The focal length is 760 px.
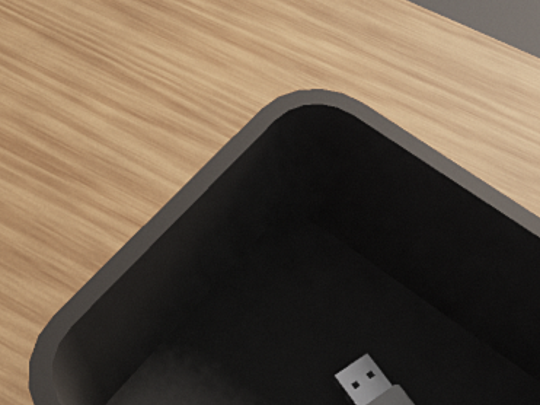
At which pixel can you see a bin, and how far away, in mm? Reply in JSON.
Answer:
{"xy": [396, 284], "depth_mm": 234}

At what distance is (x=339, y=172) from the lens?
0.699 ft

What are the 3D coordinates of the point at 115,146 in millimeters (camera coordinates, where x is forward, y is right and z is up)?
(256, -52, 19)

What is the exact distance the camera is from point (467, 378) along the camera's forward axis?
220 mm

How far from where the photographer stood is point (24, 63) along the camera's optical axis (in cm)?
27.1

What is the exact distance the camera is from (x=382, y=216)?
21.5cm

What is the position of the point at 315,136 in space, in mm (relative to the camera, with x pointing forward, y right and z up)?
(204, 12, 17)

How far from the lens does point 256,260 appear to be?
0.771 ft

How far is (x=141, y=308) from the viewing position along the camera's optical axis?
0.19 meters

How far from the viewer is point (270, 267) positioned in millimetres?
234

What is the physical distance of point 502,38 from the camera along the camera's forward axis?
0.967ft
